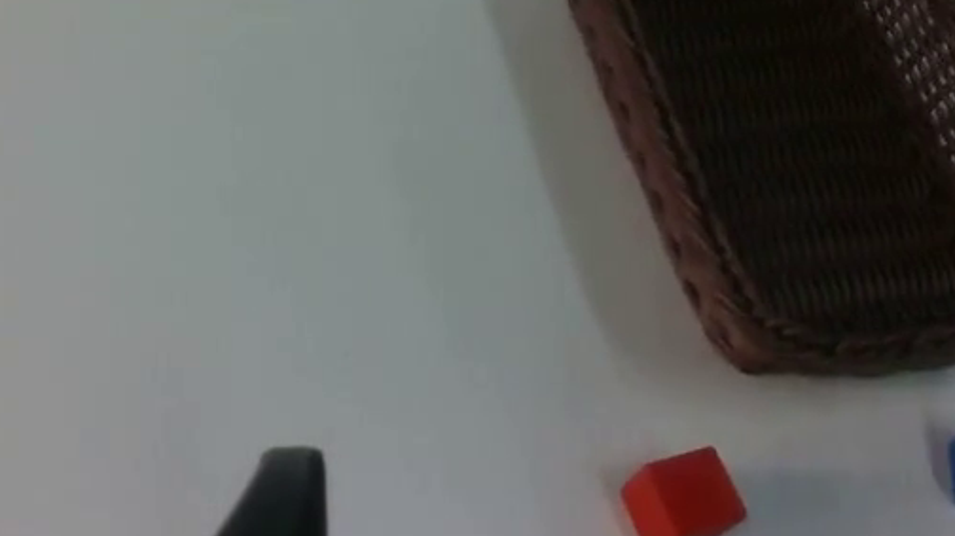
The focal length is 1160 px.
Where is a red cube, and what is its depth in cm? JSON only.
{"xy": [684, 500], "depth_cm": 42.2}
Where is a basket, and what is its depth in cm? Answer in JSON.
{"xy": [628, 89], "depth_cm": 51.9}
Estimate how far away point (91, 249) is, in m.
0.477
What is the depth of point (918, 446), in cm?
47.8
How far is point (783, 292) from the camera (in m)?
0.498
